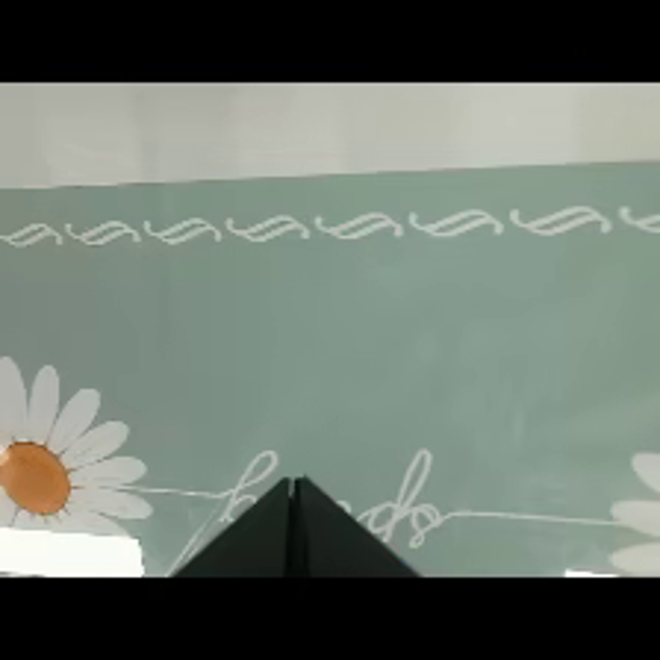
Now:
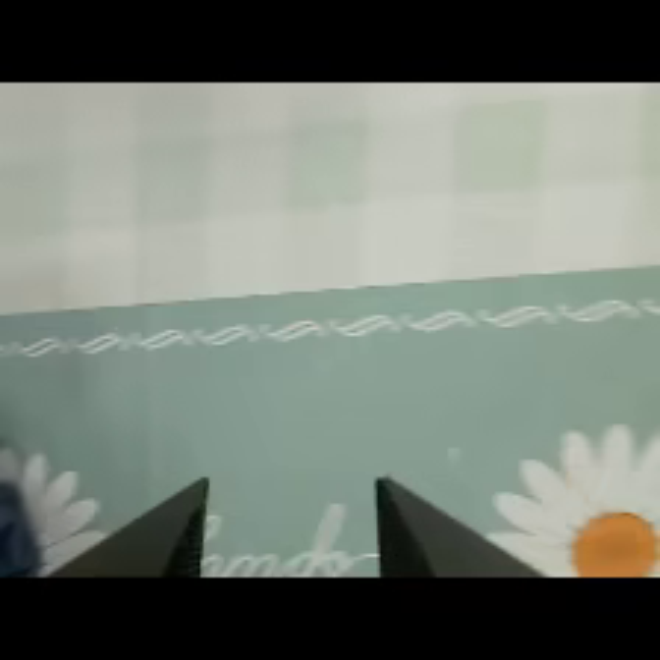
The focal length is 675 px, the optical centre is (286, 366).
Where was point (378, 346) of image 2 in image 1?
[471, 250]
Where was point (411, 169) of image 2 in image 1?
out of view
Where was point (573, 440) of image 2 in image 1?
out of view
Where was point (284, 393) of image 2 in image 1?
[341, 306]
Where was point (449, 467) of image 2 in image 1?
[549, 407]
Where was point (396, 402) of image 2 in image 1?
[488, 324]
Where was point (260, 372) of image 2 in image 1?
[311, 279]
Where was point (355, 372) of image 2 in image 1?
[436, 284]
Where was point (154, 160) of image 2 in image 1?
out of view
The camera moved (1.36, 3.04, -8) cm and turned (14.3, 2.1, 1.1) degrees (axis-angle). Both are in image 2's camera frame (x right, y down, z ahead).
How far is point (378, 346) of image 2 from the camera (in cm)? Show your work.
In image 1: (471, 250)
Lens distortion: small
Corrected for the turn = (471, 250) rotated by (-14.3, -2.1, -1.1) degrees = (442, 417)
Shift in y = 417 - 346 = 71 px
Pixels from centre = 417 - 366 = 51 px
Depth = (focal length * move down - pixels from centre * move ahead) / shift = (675 * 3.04 - 51 * (-8)) / 71 = (2052 - (-408)) / 71 = 2460 / 71 = 34.6 cm
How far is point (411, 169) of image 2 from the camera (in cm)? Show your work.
In image 1: out of view, so can't triangulate
Depth ~ 33.5 cm
